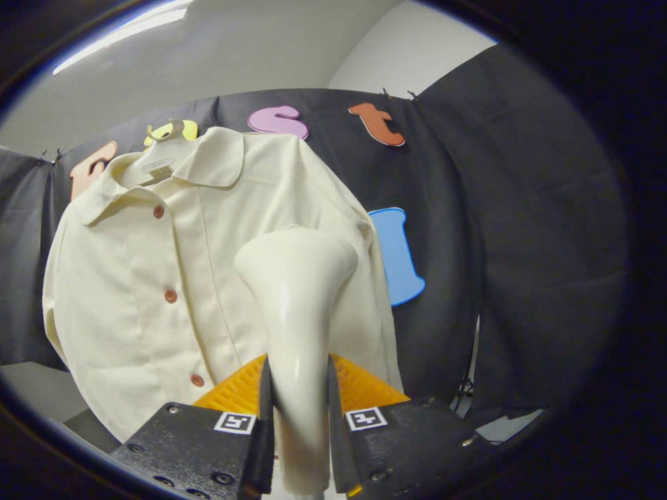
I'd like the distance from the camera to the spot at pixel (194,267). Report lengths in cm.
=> 17.4
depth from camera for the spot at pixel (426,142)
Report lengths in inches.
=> 28.8
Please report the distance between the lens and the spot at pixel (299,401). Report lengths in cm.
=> 9.5
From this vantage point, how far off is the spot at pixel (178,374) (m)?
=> 0.135
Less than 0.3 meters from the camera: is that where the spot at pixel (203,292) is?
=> yes
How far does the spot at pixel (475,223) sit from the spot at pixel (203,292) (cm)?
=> 85.0
